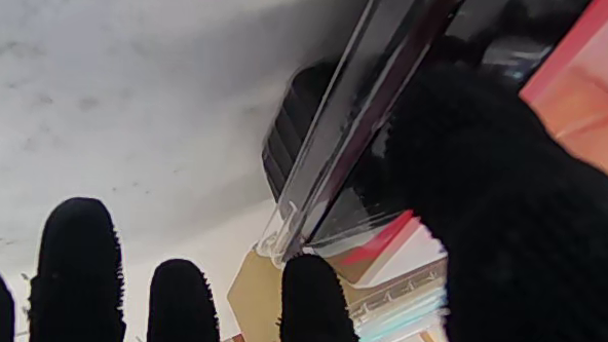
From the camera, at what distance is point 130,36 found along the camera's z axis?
0.407 feet

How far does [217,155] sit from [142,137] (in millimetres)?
35

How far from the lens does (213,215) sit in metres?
0.22

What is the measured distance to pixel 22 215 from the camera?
155 millimetres

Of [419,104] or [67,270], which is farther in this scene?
[67,270]

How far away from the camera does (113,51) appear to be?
12.5 centimetres

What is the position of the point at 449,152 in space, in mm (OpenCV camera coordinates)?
(18, -2, 73)

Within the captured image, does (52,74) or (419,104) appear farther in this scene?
(52,74)

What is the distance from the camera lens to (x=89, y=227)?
110 millimetres

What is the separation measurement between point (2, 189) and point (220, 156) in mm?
71

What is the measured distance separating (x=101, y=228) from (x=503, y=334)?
0.08 metres

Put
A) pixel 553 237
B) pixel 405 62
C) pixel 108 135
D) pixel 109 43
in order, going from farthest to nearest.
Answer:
pixel 108 135 → pixel 109 43 → pixel 405 62 → pixel 553 237

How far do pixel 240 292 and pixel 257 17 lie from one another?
189 millimetres

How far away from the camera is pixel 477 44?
0.319 ft

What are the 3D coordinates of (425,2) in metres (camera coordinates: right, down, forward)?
(0.019, -0.026, 0.092)

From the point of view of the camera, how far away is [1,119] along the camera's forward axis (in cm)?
12.2

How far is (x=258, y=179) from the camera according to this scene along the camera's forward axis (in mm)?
219

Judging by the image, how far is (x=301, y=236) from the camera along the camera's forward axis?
144mm

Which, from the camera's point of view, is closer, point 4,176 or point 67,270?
point 67,270

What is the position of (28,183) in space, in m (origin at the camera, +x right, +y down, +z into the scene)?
(-0.075, 0.003, 0.146)

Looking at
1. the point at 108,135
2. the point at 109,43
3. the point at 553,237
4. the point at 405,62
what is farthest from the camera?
the point at 108,135

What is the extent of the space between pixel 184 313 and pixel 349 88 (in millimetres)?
63
